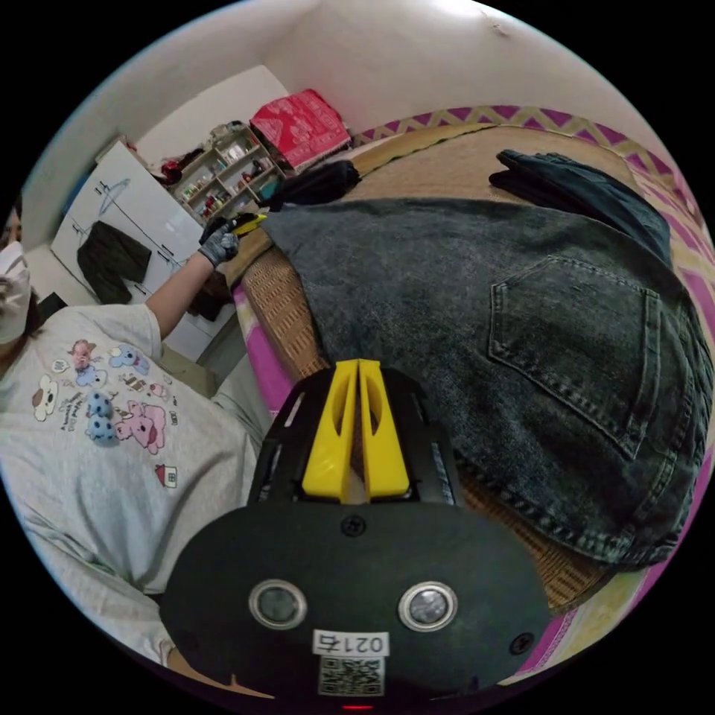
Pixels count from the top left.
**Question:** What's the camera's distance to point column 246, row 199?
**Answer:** Roughly 207.1 cm.

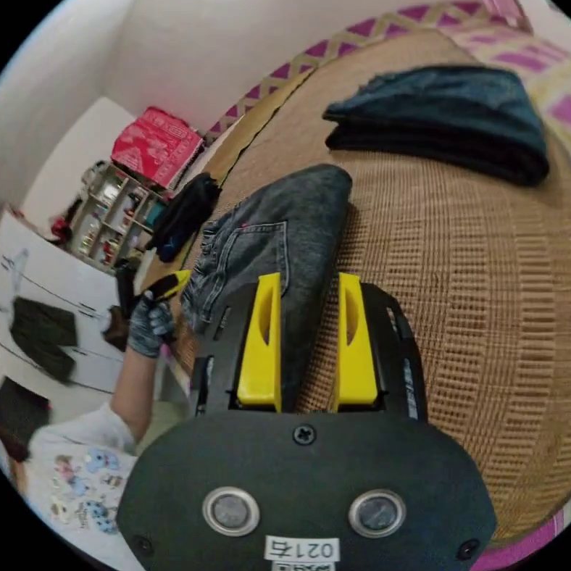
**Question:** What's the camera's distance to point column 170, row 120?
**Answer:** Roughly 209.2 cm.

